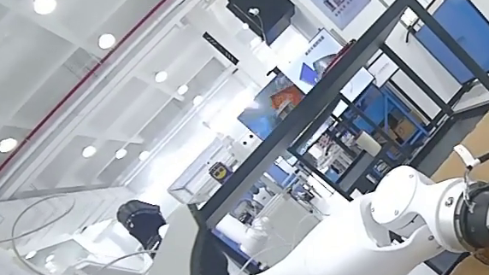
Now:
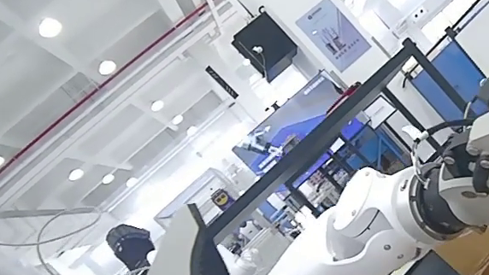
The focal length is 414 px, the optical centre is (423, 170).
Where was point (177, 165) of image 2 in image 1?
[186, 136]
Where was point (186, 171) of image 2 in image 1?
[196, 141]
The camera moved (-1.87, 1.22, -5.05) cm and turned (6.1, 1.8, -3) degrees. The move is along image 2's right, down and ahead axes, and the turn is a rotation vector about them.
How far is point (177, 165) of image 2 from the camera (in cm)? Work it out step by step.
In image 1: (186, 136)
Lens distortion: small
Corrected for the turn = (186, 136) rotated by (-6.1, -1.8, 3) degrees = (171, 167)
Parallax in x = 171 - 177 = -6 px, too small to triangulate
Estimated depth ≈ 539.9 cm
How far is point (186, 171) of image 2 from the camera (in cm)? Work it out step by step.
In image 1: (196, 141)
Lens distortion: small
Corrected for the turn = (196, 141) rotated by (-6.1, -1.8, 3) degrees = (180, 173)
Parallax in x = 180 - 186 = -6 px, too small to triangulate
Estimated depth ≈ 540.8 cm
